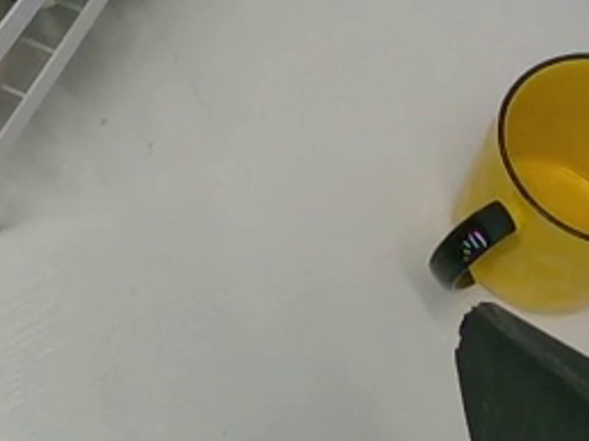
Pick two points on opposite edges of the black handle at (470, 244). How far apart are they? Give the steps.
True span: about 3.9 cm
Endpoints: (442, 280), (504, 204)
Span in pixels = sqrt((504 - 442)^2 + (280 - 204)^2) = 98 px
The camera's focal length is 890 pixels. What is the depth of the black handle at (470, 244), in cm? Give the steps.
Distance from the camera = focal length * true span / span in pixels = 890 * 3.9 / 98 = 35.4 cm
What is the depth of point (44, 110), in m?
0.446
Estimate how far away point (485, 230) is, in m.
0.344
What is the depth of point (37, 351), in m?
0.391
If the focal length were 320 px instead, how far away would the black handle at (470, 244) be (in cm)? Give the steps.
Distance from the camera = focal length * true span / span in pixels = 320 * 3.9 / 98 = 12.7 cm
